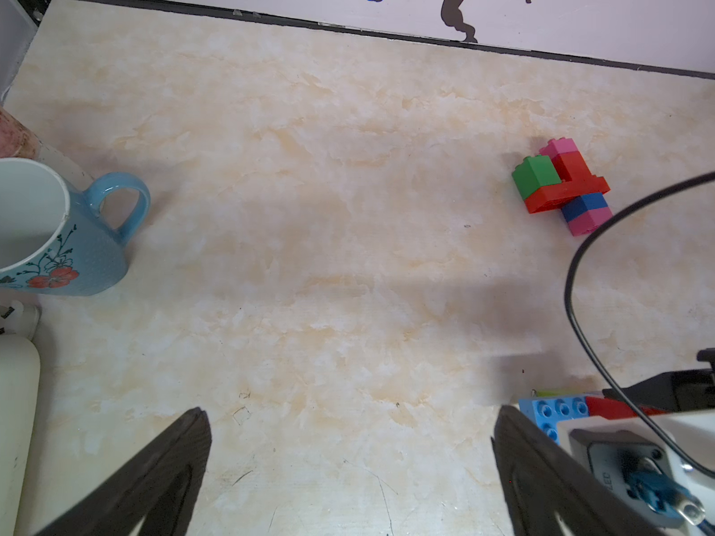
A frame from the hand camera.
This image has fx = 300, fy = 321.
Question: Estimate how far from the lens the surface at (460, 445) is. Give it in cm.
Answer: 29.1 cm.

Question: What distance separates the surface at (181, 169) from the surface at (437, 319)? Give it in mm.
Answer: 320 mm.

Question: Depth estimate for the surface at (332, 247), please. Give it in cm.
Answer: 32.7 cm.

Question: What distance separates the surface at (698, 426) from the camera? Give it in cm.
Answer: 16.9 cm.

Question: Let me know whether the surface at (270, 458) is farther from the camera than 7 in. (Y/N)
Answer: Y.

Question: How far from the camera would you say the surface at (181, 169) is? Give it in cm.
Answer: 32.4 cm.

